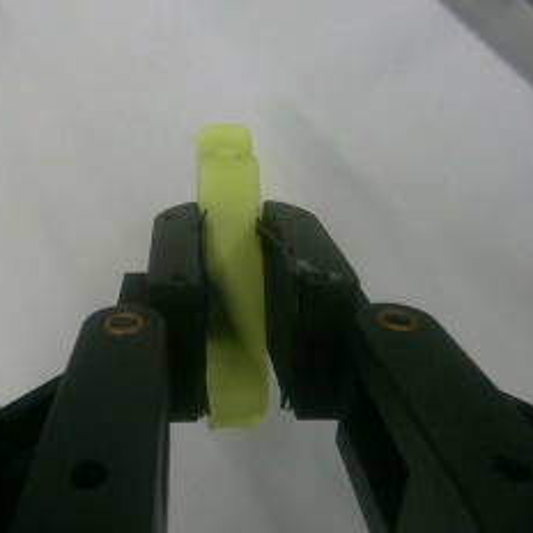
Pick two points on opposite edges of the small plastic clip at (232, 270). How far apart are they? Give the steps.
True span ≈ 5.9 cm
Edges: (227, 124), (239, 425)
Apparent span = √((239 − 227)² + (425 − 124)²) = 301 px
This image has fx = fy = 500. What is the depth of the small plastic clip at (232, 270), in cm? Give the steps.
Distance from the camera = focal length × true span / apparent span = 500 × 5.9 / 301 = 9.8 cm
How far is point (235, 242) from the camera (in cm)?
9.5
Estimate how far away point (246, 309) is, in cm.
9.4
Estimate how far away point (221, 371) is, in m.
0.092
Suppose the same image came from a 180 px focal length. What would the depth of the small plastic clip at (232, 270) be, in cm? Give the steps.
Distance from the camera = focal length × true span / apparent span = 180 × 5.9 / 301 = 3.5 cm
